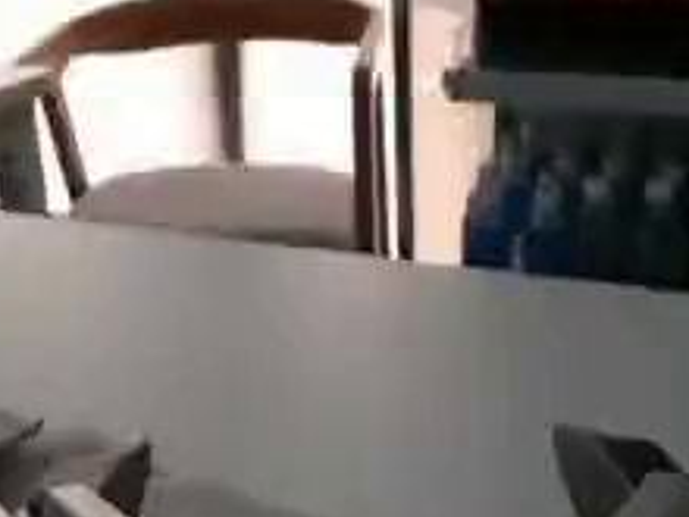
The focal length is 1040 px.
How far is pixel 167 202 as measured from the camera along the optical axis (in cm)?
160.0

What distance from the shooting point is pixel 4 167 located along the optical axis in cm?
111.3

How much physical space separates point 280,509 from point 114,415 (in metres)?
0.10

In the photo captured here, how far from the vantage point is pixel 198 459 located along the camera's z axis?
394 mm

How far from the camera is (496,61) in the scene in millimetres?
1270

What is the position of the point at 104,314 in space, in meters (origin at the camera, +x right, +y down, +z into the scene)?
(-0.121, 0.028, 0.522)

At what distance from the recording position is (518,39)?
49.71 inches

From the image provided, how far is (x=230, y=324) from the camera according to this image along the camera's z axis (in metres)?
0.50

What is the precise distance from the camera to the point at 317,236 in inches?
57.66

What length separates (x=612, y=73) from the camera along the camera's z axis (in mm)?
1202

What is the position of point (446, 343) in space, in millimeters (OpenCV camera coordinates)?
(46, 38, 475)

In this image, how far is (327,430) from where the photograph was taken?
0.41 m

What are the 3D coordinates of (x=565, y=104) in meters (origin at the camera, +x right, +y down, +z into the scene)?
(0.262, -0.182, 1.234)

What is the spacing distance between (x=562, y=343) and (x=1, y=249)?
338mm
